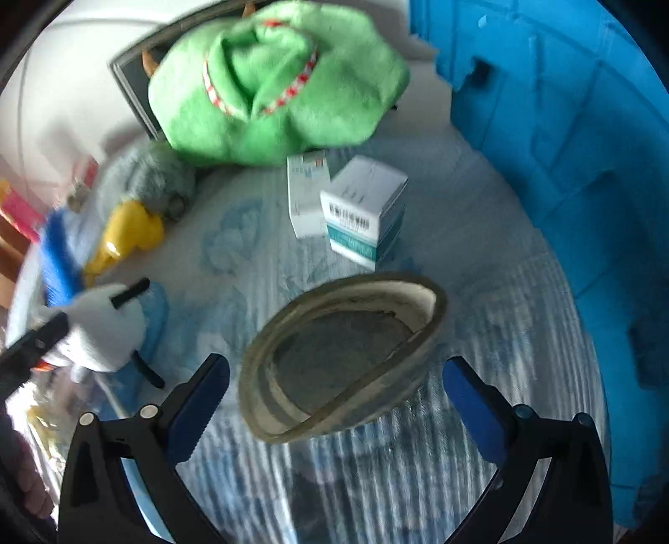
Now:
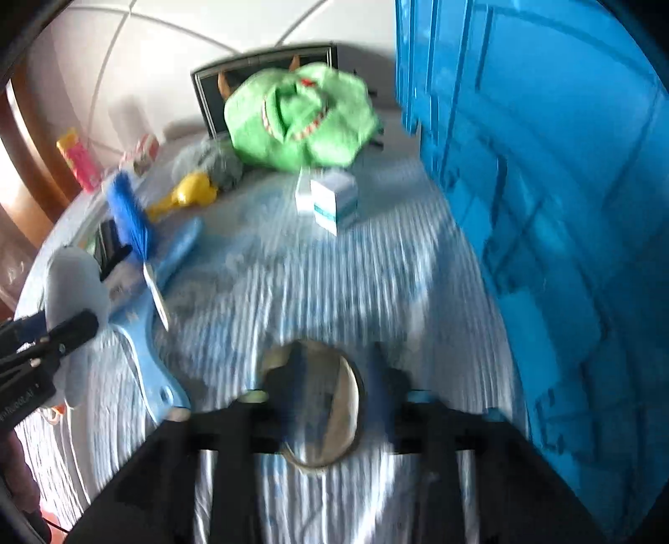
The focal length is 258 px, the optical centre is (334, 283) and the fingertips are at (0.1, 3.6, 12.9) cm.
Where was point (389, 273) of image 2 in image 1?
[468, 331]
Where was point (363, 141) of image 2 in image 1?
[389, 98]
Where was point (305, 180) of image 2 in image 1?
[298, 179]
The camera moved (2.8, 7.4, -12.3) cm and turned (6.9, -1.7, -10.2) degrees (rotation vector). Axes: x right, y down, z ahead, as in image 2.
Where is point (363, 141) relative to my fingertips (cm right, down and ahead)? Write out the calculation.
Match in image 1: (389, 98)
Lens distortion: too large to triangulate
Estimated depth: about 28.0 cm
Right of the camera: about 3.6 cm
Down from the camera: about -17.4 cm
From the fingertips = (right, down, depth) - fingertips = (3.6, -17.4, 28.0) - (0.1, 3.6, 12.9) = (3.5, -21.0, 15.1) cm
Between the fingers? no
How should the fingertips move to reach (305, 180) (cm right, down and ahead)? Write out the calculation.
Match in image 1: (298, 179)
Lens distortion: too large to triangulate
Estimated depth: about 30.0 cm
Right of the camera: about -3.6 cm
Down from the camera: about -12.8 cm
From the fingertips = (right, down, depth) - fingertips = (-3.6, -12.8, 30.0) - (0.1, 3.6, 12.9) = (-3.7, -16.4, 17.1) cm
Between the fingers? no
